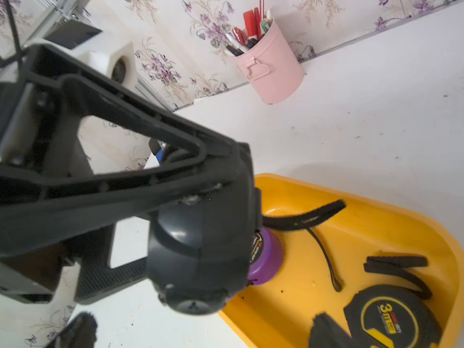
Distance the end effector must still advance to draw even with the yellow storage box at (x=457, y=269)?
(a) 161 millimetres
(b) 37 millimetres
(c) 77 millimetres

c

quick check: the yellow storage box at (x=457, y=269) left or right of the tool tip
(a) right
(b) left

a

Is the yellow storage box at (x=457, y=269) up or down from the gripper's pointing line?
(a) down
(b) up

a

